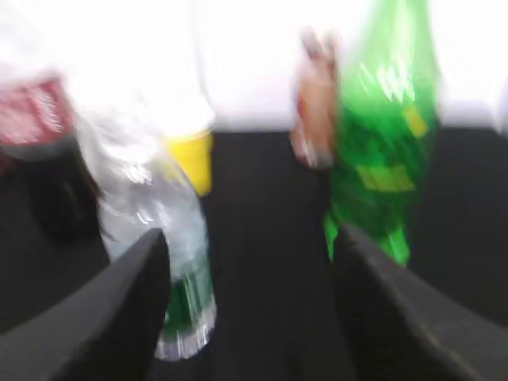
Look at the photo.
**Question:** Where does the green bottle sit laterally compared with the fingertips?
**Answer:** right: 7.8cm

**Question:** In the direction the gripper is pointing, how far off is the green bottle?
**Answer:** 10.9cm

